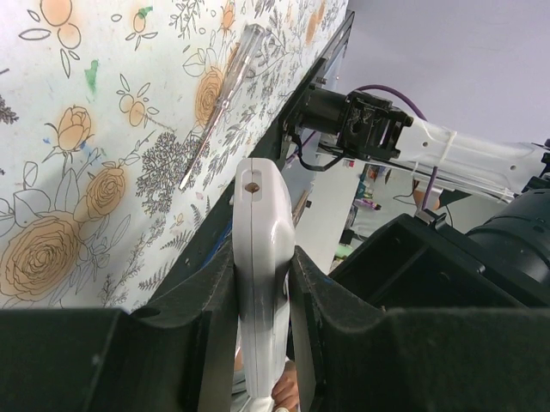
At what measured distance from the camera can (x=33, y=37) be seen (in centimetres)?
11.0

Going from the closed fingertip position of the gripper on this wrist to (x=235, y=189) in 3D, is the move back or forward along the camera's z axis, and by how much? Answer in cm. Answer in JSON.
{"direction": "back", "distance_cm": 3.1}

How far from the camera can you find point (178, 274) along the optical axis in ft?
0.966

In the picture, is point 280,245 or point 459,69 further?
point 459,69

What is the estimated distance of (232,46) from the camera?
244 mm

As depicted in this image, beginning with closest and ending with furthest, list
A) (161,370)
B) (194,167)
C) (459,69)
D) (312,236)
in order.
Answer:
(161,370) < (194,167) < (459,69) < (312,236)

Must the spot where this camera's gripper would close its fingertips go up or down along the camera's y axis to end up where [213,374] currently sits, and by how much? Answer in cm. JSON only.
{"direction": "down", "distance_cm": 1.9}

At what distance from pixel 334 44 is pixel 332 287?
606 mm

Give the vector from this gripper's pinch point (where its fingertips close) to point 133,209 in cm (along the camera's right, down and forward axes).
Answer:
(-7.7, -1.8, 4.7)

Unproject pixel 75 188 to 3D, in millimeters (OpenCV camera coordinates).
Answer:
(-86, -9, 149)

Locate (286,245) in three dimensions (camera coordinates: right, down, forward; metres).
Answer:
(0.006, 0.012, 0.114)

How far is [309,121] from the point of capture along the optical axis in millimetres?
500

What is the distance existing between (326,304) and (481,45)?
72.8 centimetres

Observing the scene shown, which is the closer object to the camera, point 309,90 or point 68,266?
point 68,266

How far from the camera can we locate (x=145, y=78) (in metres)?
0.168

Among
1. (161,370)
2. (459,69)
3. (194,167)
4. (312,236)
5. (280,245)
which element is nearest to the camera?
(161,370)

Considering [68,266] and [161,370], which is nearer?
[161,370]

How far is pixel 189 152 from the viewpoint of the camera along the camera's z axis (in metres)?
0.237

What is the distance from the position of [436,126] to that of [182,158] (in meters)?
0.372

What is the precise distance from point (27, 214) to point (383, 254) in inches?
6.48

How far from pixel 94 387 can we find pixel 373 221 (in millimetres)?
3433

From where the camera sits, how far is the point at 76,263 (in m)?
0.166

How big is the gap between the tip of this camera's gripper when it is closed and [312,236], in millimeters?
2843

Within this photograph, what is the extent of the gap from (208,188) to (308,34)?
10.33 inches

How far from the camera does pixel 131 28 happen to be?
0.148 metres

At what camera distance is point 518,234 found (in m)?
0.193

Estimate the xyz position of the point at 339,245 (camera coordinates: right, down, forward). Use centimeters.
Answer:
(62.4, 31.7, 297.6)
